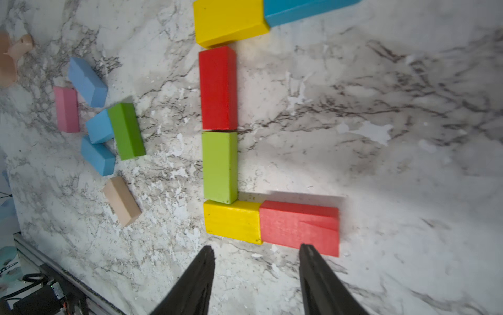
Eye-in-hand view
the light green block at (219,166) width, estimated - 3 cm
